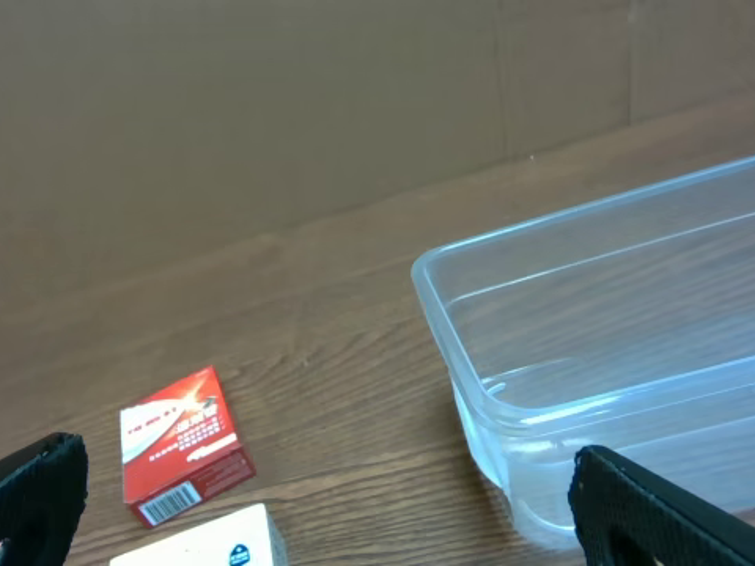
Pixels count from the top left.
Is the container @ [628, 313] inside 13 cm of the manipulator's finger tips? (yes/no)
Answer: no
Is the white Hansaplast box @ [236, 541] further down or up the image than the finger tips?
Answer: In the image, the white Hansaplast box @ [236, 541] appears further down.
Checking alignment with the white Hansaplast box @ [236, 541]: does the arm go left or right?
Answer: Left for the white Hansaplast box @ [236, 541].
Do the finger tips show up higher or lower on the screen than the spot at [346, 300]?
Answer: In the frame, the finger tips appear lower than the spot at [346, 300].
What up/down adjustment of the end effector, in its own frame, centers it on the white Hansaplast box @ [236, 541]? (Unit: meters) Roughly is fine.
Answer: It's 0.14 m down in the gripper's frame.
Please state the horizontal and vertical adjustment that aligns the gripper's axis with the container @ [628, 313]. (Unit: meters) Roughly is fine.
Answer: Shift 0.20 m right and 0.09 m down.
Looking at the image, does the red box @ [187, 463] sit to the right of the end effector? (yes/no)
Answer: no
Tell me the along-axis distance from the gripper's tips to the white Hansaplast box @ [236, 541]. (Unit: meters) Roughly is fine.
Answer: 0.09 m along the approach axis.
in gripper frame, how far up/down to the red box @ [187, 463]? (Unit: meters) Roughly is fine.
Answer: Go 0.15 m down.
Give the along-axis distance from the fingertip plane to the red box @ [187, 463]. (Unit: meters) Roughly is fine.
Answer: Roughly 0.15 m.
